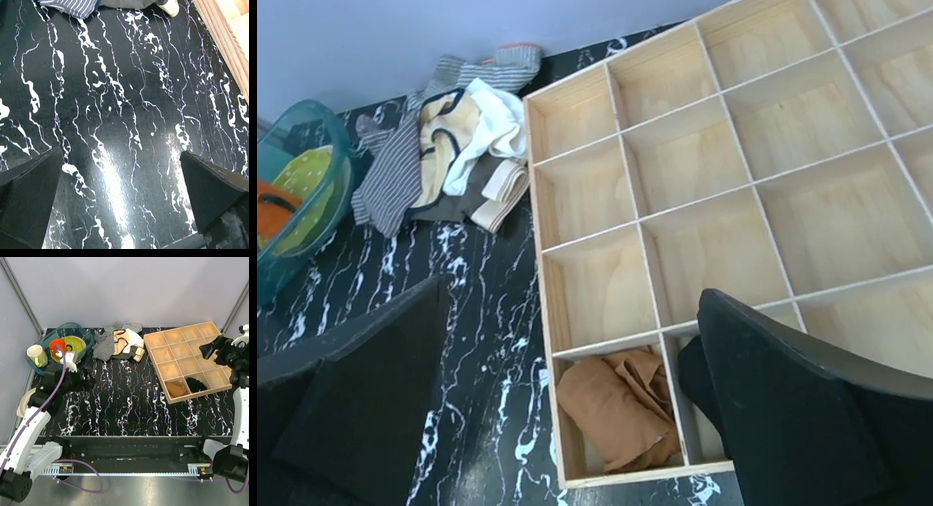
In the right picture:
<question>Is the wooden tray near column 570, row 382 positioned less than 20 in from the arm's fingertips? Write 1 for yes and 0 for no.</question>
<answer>1</answer>
